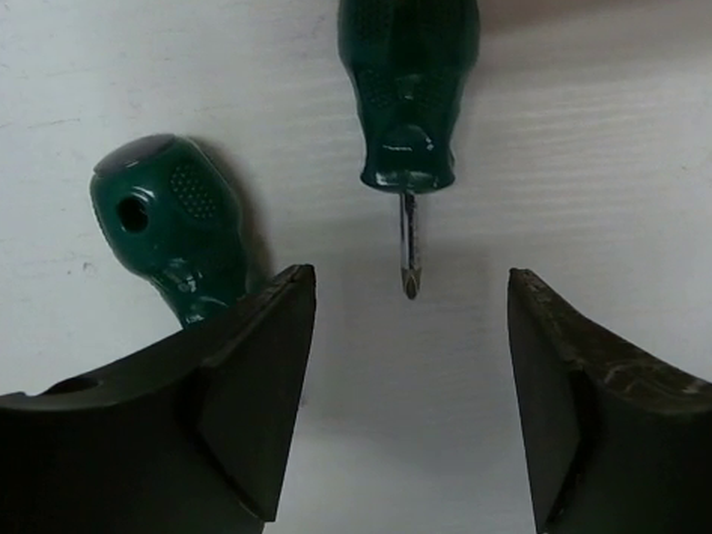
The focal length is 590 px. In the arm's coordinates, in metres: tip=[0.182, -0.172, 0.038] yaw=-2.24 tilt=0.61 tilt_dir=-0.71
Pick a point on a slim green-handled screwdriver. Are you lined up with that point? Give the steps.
Slim green-handled screwdriver: pixel (408, 27)
Where the gripper would land if lowered vertically: (409, 248)
Error right in the picture: about 0.001 m
Error up in the picture: about 0.060 m
Picture right, in the arm's axes = (cos(yaw), sin(yaw)) = (cos(-2.24), sin(-2.24)) = (-0.620, -0.784)
Picture up, in the arm's axes = (-sin(yaw), cos(yaw)) = (0.784, -0.620)
Move = error right * picture right + error up * picture up = 0.001 * (-0.620, -0.784) + 0.060 * (0.784, -0.620) = (0.046, -0.038) m
New position = tip + move = (0.182, -0.172) + (0.046, -0.038) = (0.228, -0.210) m
Distance to move = sqrt(0.046^2 + (-0.038)^2) = 0.060 m
Lined up (within 0.02 m)? 0.060 >= 0.02, so no
